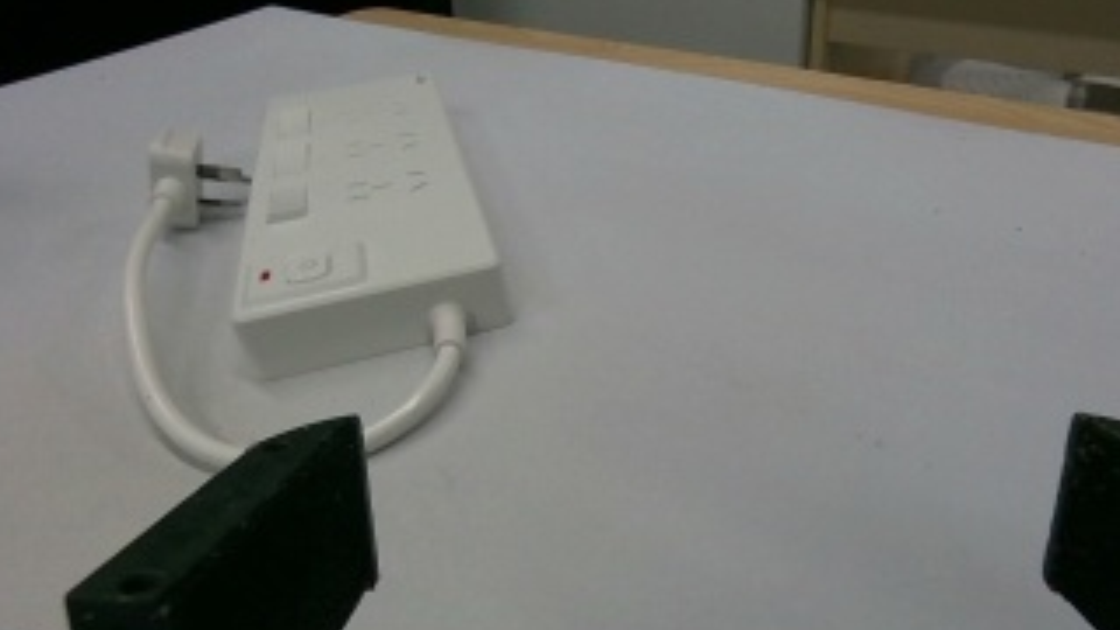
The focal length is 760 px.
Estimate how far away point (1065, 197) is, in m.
0.313
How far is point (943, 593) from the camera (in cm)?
17.4
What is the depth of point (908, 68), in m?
1.822
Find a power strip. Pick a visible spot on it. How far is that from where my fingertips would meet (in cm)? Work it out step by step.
Where the fingertips would meet: at (702, 439), depth: about 11.2 cm
Power strip: at (369, 246), depth: about 26.1 cm
Forward = object depth - fingertip depth = 26.1 - 11.2 = 14.9 cm
Right of the fingertips: about -10.3 cm
Down from the fingertips: about -5.7 cm
Distance = sqrt(forward^2 + right^2 + down^2) = sqrt(14.9^2 + (-10.3)^2 + (-5.7)^2) = 19.0 cm
